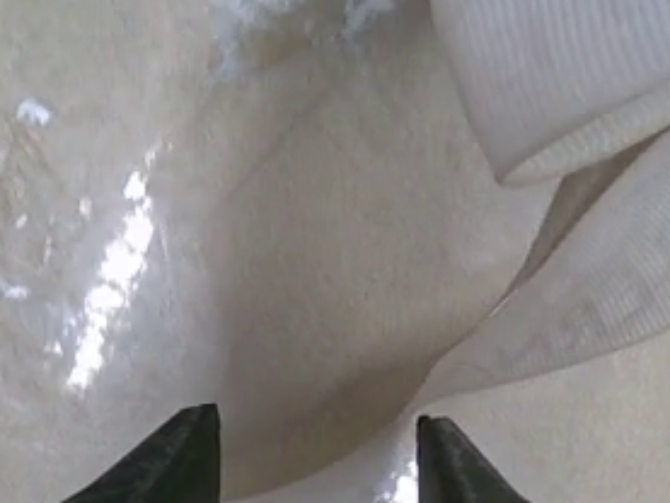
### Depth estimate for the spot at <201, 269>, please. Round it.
It's roughly 16 centimeters from the lens.

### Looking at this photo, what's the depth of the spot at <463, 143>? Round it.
15 centimeters from the camera.

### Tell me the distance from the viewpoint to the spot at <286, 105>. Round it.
Estimated at 15 centimeters.

